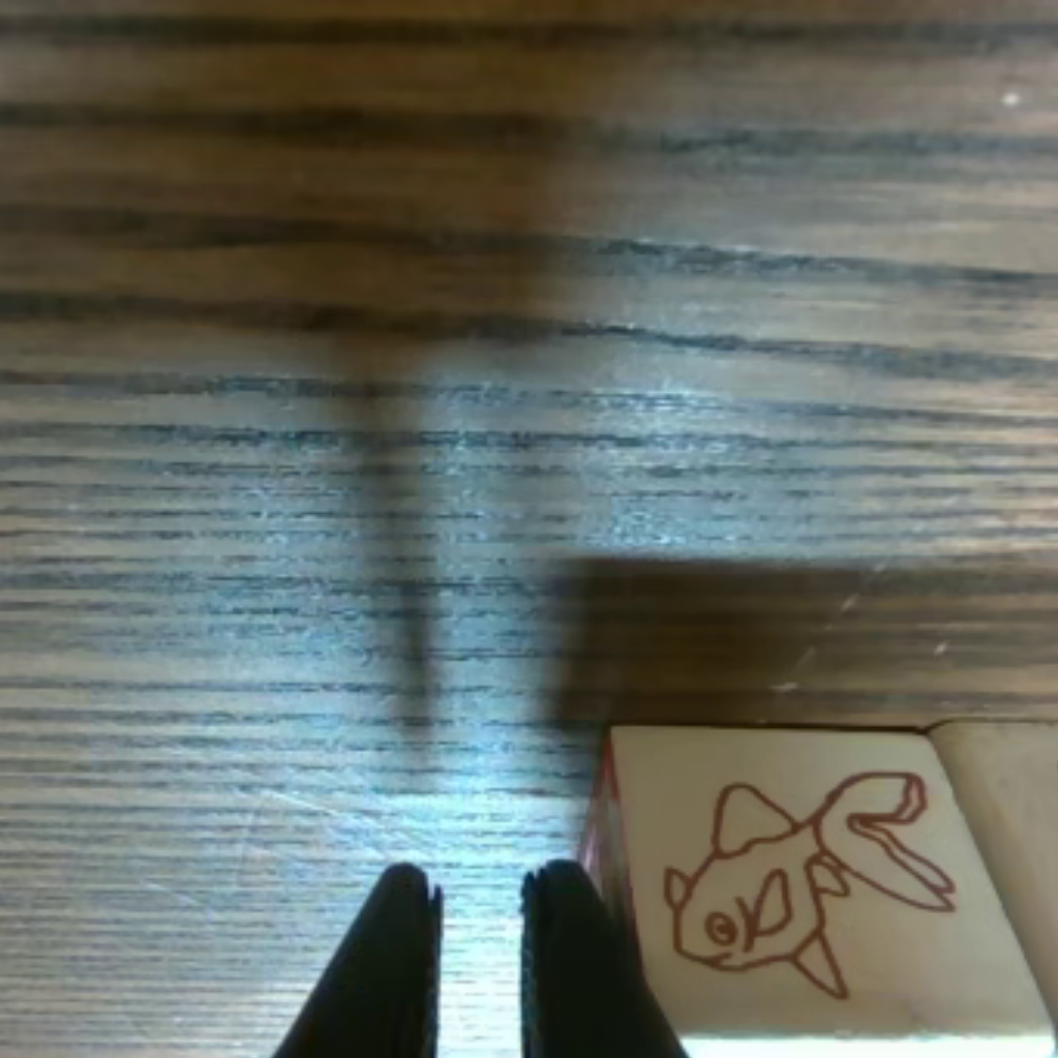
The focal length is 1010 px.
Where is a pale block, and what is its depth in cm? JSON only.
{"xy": [783, 857], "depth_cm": 8.3}
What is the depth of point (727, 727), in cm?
9.4
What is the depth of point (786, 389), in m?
0.071
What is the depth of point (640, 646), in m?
0.088
